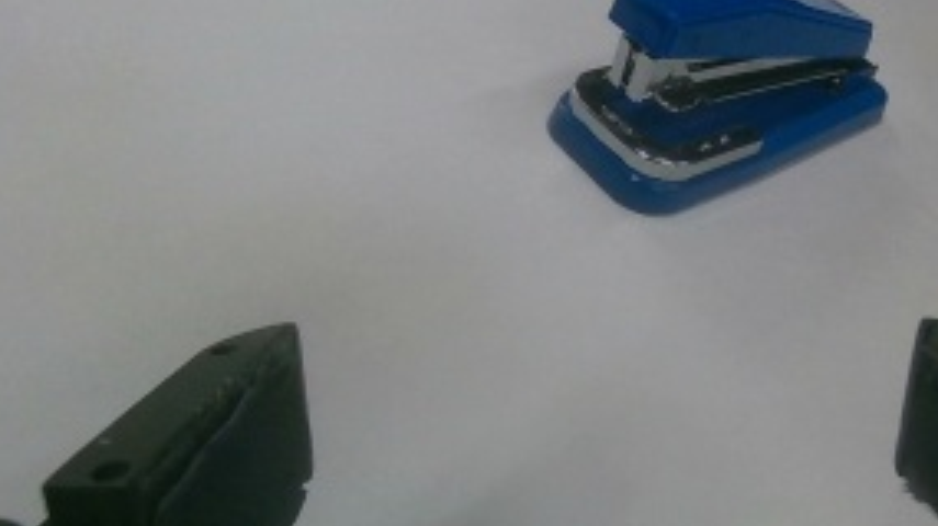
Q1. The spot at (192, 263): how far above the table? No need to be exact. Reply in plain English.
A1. It's 0.00 m up.

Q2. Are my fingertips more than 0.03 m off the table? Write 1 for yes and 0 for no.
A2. 1

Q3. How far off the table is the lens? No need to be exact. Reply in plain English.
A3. It's 0.14 m up.

